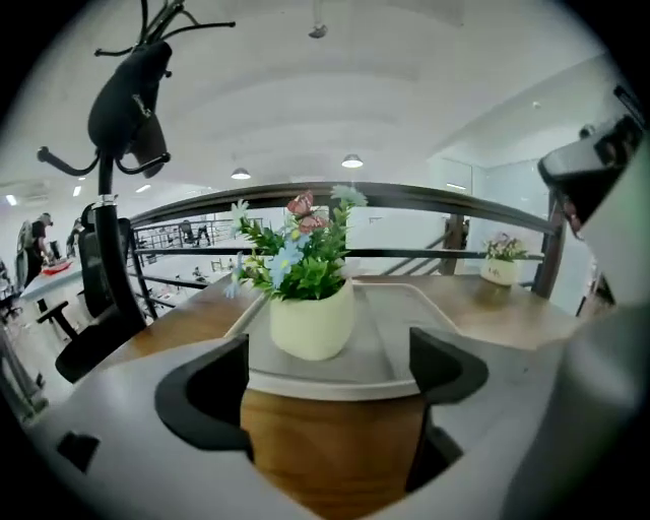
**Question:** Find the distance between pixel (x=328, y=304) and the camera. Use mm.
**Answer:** I'd estimate 155 mm.

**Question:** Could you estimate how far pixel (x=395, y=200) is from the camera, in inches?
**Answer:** About 18.5 in from the camera.

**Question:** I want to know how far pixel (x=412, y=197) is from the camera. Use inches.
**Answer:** It's about 18.0 in away.

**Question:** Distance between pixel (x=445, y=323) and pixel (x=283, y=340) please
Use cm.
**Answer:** roughly 23.1 cm

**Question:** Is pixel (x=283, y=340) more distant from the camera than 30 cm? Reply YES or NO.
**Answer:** NO

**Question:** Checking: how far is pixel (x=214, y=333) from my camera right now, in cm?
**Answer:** 19.1 cm.

